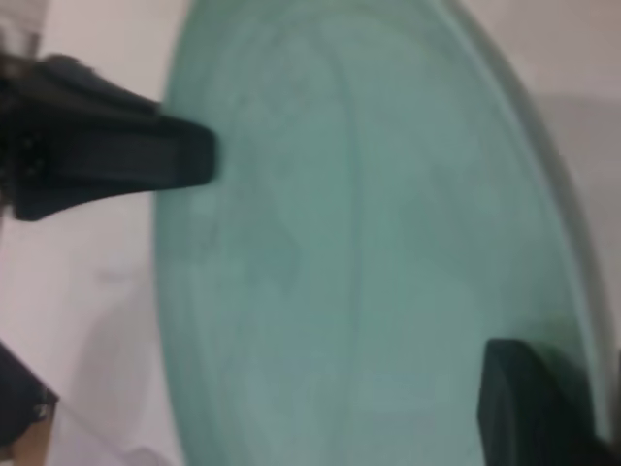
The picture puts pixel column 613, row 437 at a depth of 105 mm.
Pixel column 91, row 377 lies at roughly 547 mm from the camera.
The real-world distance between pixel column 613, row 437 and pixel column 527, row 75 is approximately 216 mm.
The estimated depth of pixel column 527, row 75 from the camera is 282 mm.
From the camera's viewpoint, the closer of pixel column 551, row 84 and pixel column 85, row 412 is pixel column 551, row 84.
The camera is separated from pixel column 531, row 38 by 283 mm.
